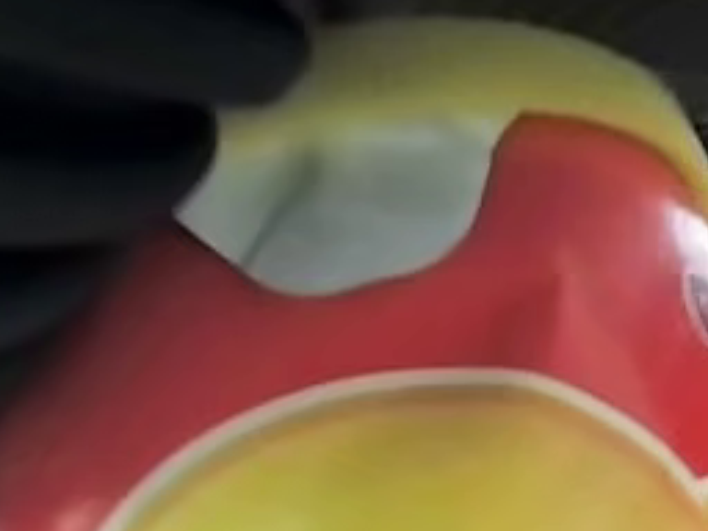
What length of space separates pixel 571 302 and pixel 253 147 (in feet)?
0.09

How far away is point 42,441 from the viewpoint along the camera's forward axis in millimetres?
75

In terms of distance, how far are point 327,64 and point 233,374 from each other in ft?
0.08

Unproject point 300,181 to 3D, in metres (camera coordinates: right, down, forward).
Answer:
(-0.004, -0.006, 0.070)

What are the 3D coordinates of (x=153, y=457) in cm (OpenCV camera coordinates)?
(-1.6, 1.5, 6.9)

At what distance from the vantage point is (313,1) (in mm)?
67

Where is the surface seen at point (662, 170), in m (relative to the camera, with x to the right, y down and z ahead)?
(0.027, -0.008, 0.077)

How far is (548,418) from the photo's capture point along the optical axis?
0.211ft

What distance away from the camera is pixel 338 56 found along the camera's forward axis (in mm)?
70

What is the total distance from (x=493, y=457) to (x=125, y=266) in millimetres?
33

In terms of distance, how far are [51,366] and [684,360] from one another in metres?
0.05

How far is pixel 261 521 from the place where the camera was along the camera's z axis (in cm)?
6.5

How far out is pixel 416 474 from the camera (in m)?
0.07

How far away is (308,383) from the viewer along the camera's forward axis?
0.07m

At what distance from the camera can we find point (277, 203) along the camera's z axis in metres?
0.07

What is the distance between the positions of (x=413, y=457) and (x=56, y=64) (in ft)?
0.11

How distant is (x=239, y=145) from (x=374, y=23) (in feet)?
0.04

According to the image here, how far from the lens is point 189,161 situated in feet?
0.22
